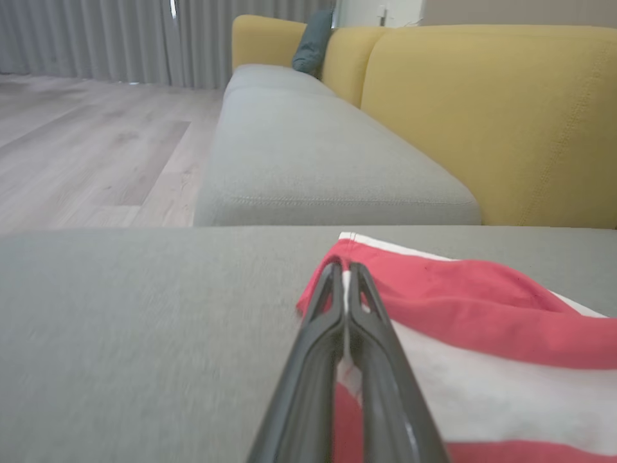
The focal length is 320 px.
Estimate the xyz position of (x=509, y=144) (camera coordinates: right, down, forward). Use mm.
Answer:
(407, -178, 599)

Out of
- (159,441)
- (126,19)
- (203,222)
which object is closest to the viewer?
(159,441)

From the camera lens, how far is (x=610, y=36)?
464mm

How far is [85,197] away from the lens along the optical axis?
115.6 cm

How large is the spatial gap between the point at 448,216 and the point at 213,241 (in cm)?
45.0

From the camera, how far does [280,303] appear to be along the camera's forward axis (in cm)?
25.2

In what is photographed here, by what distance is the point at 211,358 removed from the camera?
0.205 m

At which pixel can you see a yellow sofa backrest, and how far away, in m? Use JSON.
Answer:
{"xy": [511, 116], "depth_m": 0.597}

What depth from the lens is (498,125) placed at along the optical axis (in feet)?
2.063

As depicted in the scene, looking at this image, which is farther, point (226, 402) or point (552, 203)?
point (552, 203)

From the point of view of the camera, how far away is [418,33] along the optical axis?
41.93 inches

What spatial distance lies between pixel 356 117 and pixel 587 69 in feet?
2.166

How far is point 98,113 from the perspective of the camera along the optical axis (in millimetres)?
2119

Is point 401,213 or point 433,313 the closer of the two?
point 433,313

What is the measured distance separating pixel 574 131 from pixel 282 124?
24.66 inches

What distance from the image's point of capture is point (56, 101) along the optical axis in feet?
7.603

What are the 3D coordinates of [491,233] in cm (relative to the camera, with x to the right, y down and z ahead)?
(24.7, 0.2, 39.8)

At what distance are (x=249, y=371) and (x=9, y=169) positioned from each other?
5.272 feet
